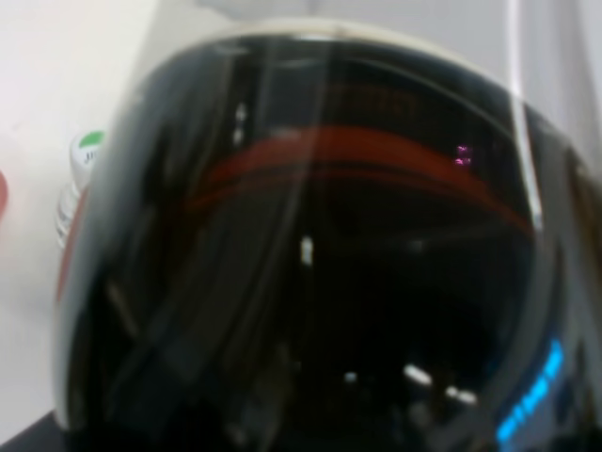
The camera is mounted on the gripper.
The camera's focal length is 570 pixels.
distance camera to the spot at pixel (28, 75)	52.0 cm
the spot at pixel (533, 59)/the spot at pixel (51, 341) closer to camera	the spot at pixel (51, 341)
depth order the spot at pixel (49, 89) vs the spot at pixel (39, 373) - farther	the spot at pixel (49, 89)
distance between the spot at pixel (51, 341) and the spot at pixel (49, 89)	24.6 cm
